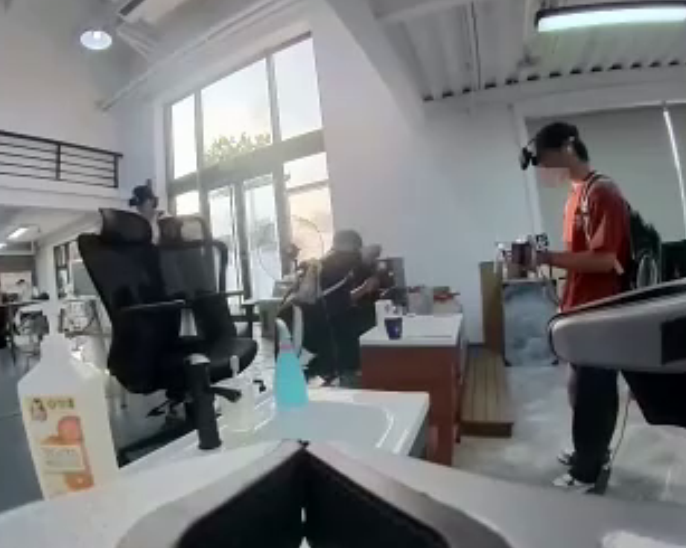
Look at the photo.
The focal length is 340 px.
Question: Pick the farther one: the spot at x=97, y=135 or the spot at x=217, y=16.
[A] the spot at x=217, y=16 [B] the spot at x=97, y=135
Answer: B

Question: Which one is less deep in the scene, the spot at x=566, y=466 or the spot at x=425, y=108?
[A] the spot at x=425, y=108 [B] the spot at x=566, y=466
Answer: B

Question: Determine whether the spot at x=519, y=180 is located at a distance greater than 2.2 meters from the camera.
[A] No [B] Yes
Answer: B

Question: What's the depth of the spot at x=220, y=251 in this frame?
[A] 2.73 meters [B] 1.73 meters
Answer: B

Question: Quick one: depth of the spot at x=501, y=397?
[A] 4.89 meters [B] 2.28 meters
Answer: B

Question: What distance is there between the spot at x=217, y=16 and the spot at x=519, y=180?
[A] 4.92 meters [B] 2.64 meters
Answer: A

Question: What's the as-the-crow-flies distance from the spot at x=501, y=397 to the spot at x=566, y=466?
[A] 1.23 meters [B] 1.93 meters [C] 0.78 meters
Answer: C

